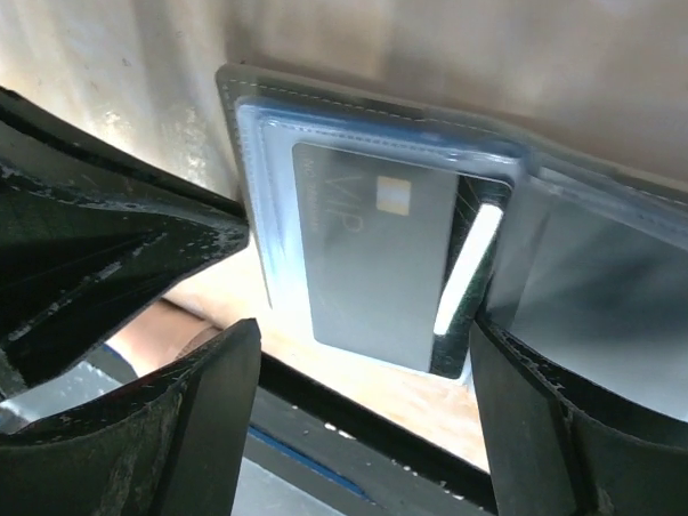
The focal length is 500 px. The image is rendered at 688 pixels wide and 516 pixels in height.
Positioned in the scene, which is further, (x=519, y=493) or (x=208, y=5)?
(x=208, y=5)

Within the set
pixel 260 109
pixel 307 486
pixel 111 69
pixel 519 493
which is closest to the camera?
pixel 519 493

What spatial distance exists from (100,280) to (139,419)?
74 millimetres

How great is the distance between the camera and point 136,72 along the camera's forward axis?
15.8cm

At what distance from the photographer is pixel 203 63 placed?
0.463 feet

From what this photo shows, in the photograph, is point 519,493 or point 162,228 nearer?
point 519,493

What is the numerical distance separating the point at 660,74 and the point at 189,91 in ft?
0.41

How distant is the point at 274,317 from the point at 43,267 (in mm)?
106

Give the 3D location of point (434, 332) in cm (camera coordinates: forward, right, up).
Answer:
(15.6, 2.9, -2.4)

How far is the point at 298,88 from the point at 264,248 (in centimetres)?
5.4

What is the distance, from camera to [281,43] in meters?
0.12

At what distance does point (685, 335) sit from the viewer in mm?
116

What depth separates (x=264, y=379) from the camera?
0.893 ft

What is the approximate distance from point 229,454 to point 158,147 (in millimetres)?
112

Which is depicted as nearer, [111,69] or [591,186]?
[591,186]

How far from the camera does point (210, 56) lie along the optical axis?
0.454 feet

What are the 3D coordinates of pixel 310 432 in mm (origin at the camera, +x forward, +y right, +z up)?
(286, -19, -101)

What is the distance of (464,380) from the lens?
172mm

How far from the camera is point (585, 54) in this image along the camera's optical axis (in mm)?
91

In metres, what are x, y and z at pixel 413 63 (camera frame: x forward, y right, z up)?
(0.110, 0.016, 0.044)

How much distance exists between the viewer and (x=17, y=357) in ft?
0.42

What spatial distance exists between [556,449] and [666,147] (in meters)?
0.06

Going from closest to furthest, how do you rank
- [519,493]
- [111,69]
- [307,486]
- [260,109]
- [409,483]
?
[519,493], [260,109], [111,69], [409,483], [307,486]
